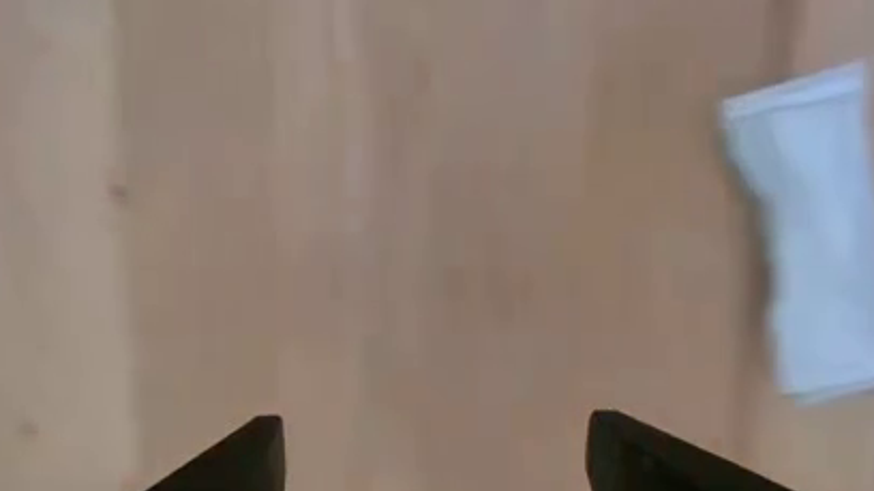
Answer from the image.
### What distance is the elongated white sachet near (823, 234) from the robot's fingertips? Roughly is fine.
The gap is 6 in.

